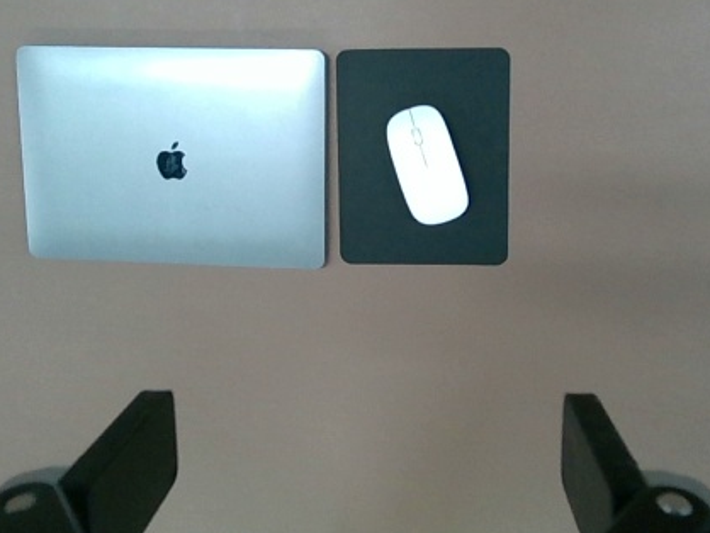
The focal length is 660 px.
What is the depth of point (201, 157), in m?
0.64
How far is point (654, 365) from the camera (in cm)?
65.1
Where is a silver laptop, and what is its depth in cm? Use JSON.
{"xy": [169, 153], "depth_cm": 63.7}
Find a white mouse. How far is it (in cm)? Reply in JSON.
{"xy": [416, 136], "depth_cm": 60.8}
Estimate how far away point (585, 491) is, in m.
0.13
